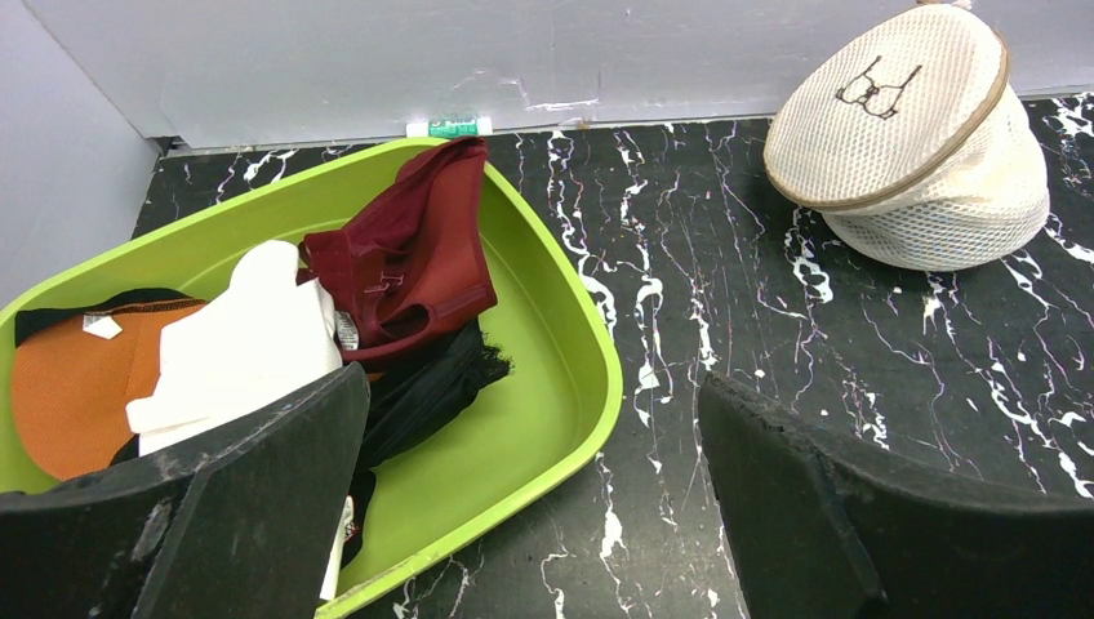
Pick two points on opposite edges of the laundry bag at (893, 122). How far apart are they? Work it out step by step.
True size: about 18.9 cm
Opposite edges: (850, 43), (972, 266)
Size in the image = sqrt((972 - 850)^2 + (266 - 43)^2) = 254 px
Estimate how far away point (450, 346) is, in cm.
32.9
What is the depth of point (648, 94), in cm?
52.5
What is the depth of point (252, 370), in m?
0.304
